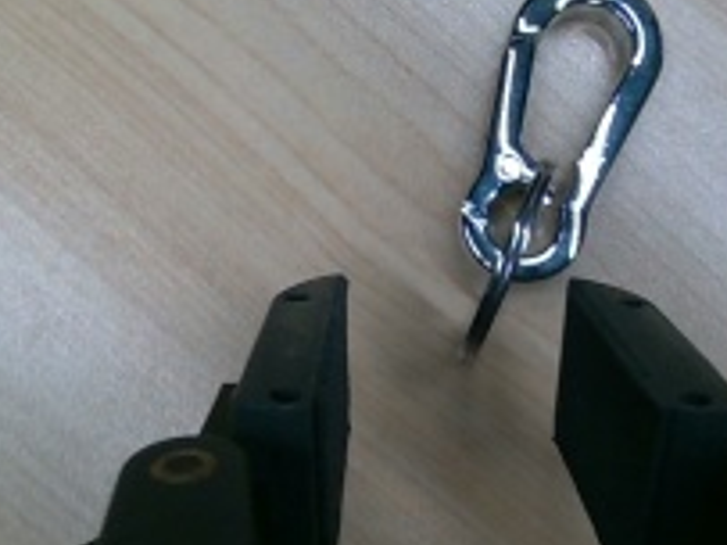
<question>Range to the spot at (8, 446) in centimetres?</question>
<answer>roughly 12.0 centimetres</answer>
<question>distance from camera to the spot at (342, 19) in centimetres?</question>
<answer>roughly 12.3 centimetres</answer>
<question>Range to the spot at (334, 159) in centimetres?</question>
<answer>roughly 12.2 centimetres</answer>
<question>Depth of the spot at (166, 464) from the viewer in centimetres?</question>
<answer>roughly 6.9 centimetres</answer>
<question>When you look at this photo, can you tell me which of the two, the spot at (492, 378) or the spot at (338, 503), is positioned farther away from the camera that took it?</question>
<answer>the spot at (492, 378)</answer>
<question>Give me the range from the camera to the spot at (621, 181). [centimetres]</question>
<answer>roughly 11.9 centimetres</answer>
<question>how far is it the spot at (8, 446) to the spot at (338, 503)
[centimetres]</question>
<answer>roughly 6.2 centimetres</answer>
